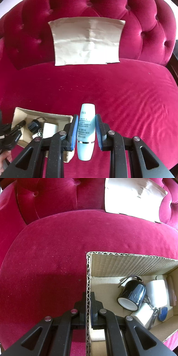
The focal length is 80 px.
How far does the red sofa seat @ (129, 96) lie from the point of view of this shot?
A. 16.7cm
B. 27.8cm
B
I want to know how far the red sofa seat @ (129, 96) is from the point at (49, 28).
A. 45.4cm
B. 22.4cm
A
Work out whether the point at (27, 133) or the point at (49, 28) is the more distant one.
A. the point at (27, 133)
B. the point at (49, 28)
B
What distance separates the point at (70, 112) from the camera?
A. 26.3cm
B. 11.6cm
C. 39.7cm
D. 17.4cm
A
